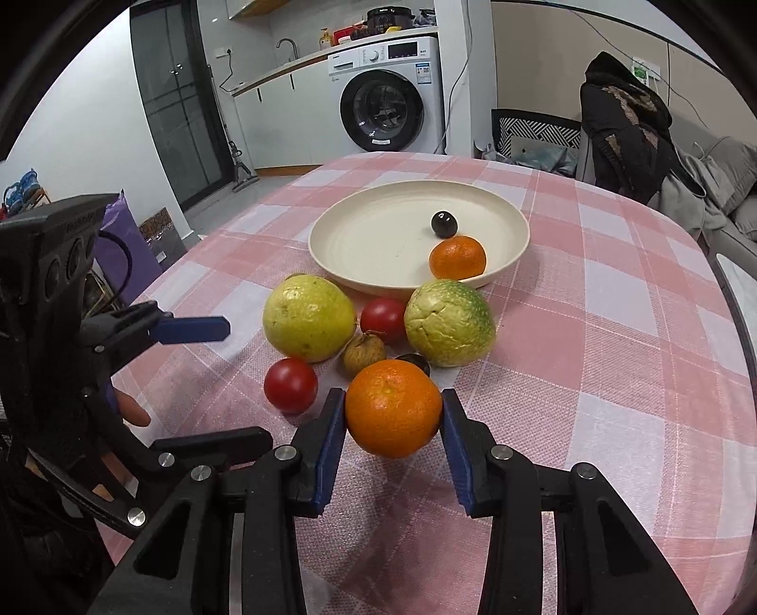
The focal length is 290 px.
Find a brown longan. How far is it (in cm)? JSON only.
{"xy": [365, 355], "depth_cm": 15.7}
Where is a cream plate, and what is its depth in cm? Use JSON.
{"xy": [379, 237], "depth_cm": 27.0}
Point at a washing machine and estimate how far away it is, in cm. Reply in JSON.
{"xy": [383, 95], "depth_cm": 122.7}
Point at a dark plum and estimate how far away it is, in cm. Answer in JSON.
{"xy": [444, 224], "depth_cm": 24.5}
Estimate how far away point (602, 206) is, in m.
0.300
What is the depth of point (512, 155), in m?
1.418
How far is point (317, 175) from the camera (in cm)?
45.5
